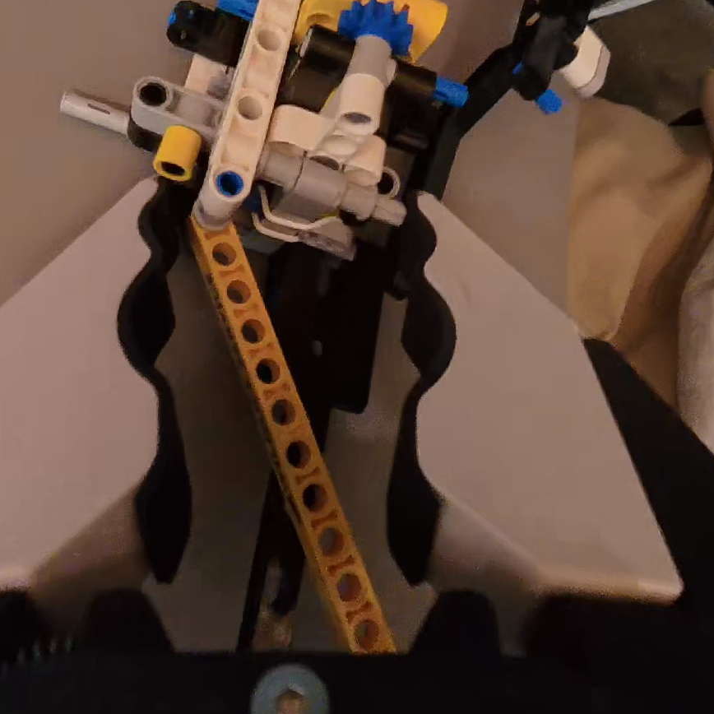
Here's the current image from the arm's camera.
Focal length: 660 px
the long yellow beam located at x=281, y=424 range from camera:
13.7 centimeters.
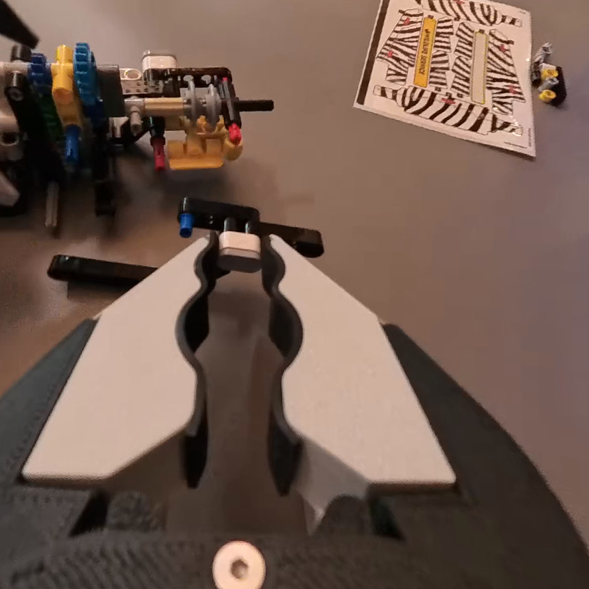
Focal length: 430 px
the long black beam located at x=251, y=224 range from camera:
15.2 centimeters.
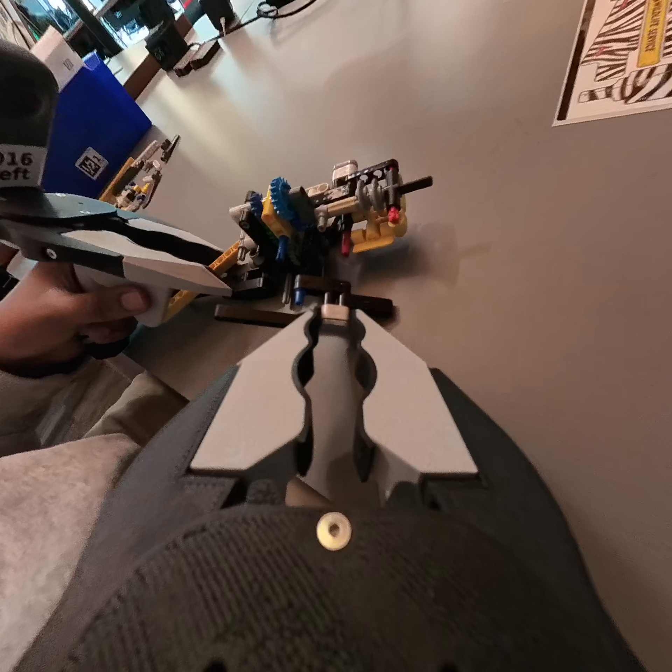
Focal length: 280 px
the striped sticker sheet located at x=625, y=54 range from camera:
15.8 centimeters.
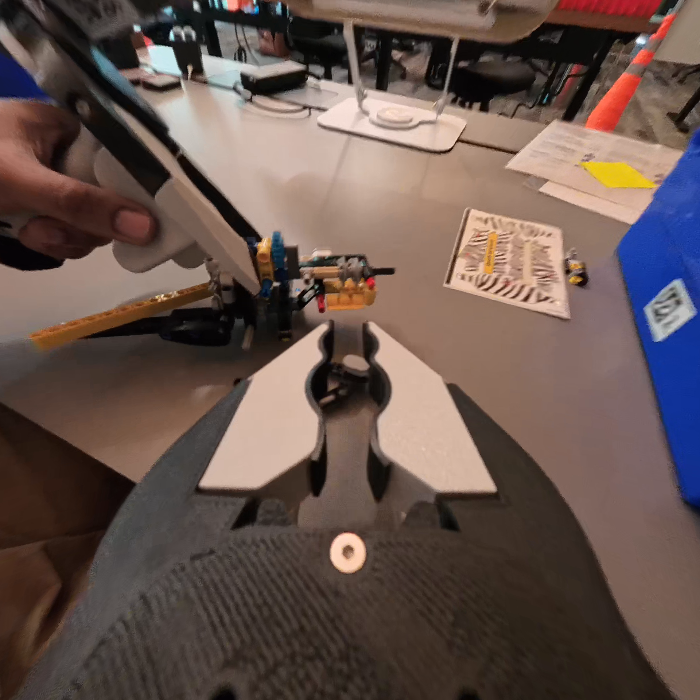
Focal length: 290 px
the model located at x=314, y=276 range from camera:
18.8 centimeters.
